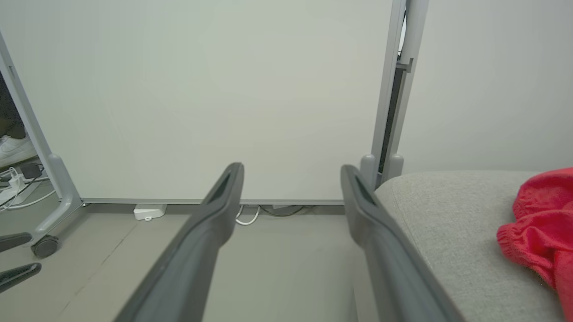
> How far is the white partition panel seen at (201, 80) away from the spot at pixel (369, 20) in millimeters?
423mm
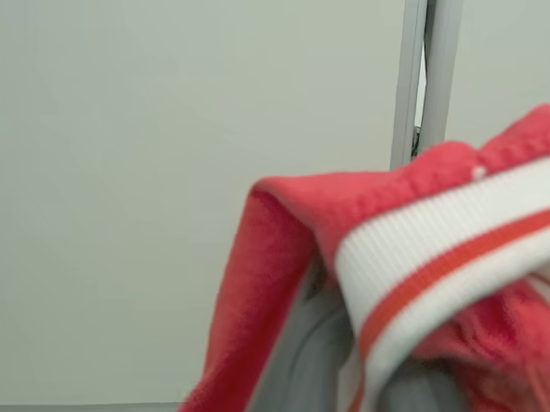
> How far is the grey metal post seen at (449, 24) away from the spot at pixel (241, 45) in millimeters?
280mm
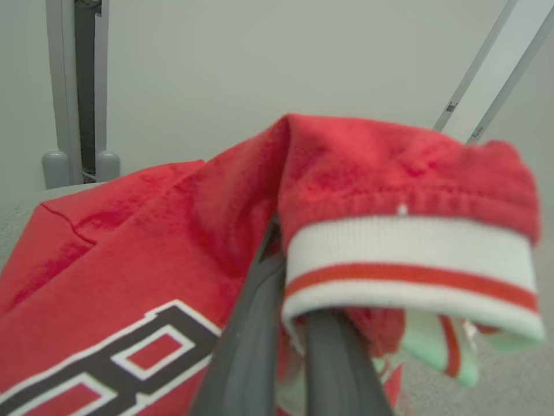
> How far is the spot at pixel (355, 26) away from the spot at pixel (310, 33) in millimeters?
120mm
